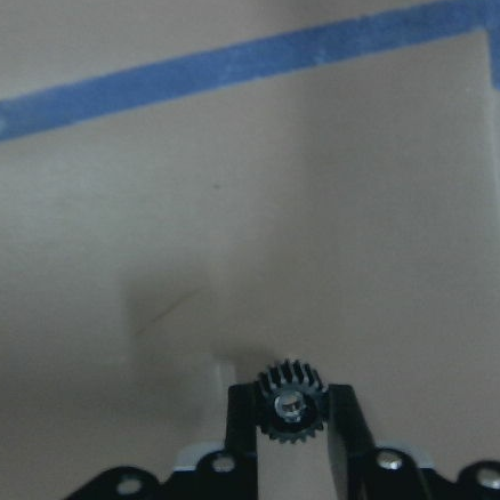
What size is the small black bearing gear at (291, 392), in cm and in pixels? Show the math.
Actual size: about 2.2 cm
Endpoints: (289, 361), (296, 441)
Size in the image = sqrt((296 - 289)^2 + (441 - 361)^2) = 80 px
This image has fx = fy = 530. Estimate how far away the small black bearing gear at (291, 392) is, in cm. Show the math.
Distance from the camera = focal length * actual size / size in the image = 530 * 2.2 / 80 = 14.6 cm
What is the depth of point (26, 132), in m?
0.14
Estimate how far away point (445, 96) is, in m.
0.15
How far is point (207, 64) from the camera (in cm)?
14.0
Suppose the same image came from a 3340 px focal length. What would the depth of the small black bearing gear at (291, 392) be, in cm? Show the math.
Distance from the camera = focal length * actual size / size in the image = 3340 * 2.2 / 80 = 91.9 cm
